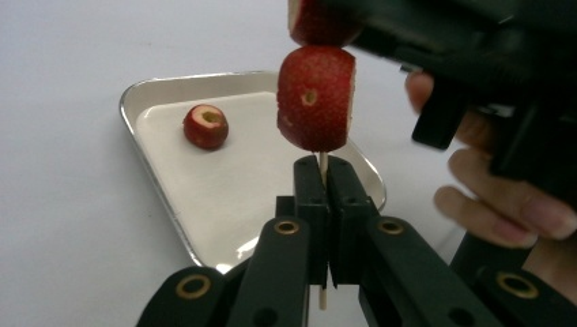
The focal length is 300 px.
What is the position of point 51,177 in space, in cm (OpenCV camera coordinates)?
(-12.3, 0.7, 15.1)

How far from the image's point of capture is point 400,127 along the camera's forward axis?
12.89 inches

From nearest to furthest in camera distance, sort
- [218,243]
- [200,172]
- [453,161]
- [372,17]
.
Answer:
[372,17]
[453,161]
[218,243]
[200,172]

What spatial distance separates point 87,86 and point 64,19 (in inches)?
3.09

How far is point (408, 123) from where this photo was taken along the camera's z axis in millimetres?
341

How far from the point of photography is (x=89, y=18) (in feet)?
0.788

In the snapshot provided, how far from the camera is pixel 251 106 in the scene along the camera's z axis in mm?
244

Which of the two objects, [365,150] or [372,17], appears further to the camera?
[365,150]

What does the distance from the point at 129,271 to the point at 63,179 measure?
0.205ft

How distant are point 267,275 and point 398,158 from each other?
25.6cm

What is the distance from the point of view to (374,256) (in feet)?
0.213

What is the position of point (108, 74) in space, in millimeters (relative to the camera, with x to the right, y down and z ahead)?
(-129, -64, 210)

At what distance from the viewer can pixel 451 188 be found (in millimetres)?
133

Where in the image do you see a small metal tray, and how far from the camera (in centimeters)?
[128,102], 18.1 centimeters

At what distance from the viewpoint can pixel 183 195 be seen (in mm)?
171

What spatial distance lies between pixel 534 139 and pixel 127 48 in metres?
0.266

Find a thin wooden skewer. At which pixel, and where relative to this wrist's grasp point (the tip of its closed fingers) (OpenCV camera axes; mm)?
[323, 164], offset (2, -7, -17)

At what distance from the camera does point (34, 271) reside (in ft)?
0.410

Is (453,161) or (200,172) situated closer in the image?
(453,161)
